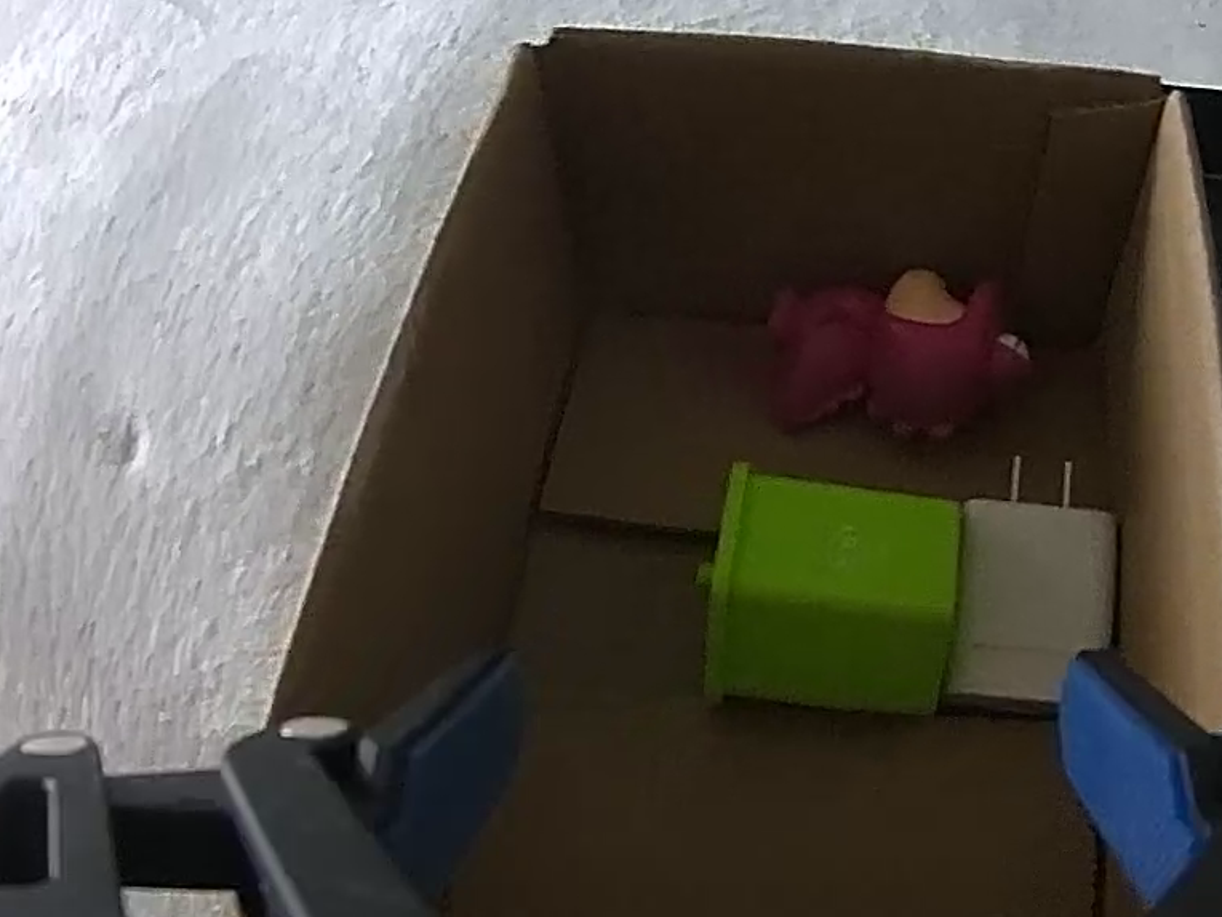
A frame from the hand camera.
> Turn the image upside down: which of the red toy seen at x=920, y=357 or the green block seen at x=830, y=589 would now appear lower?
the red toy
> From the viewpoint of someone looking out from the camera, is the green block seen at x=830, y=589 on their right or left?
right
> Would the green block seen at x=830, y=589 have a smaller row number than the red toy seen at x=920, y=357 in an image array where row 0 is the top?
no
